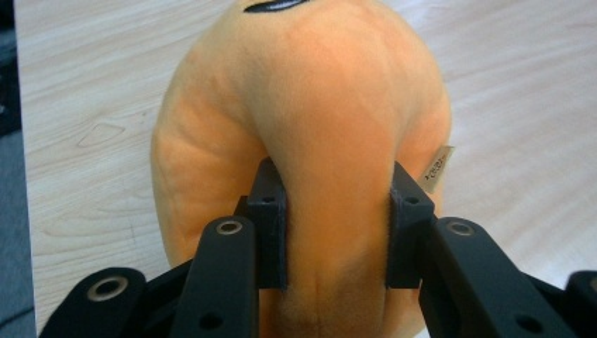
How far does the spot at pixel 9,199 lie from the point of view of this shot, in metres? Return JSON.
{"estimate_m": 0.876}
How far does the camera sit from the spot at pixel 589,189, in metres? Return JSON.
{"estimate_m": 0.172}
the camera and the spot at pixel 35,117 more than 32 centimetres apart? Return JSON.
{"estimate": false}
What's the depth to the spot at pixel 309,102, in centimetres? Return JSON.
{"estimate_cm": 8.6}
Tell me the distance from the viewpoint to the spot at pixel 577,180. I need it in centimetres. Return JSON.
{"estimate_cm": 17.5}
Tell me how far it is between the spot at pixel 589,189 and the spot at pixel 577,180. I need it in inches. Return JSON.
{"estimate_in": 0.3}
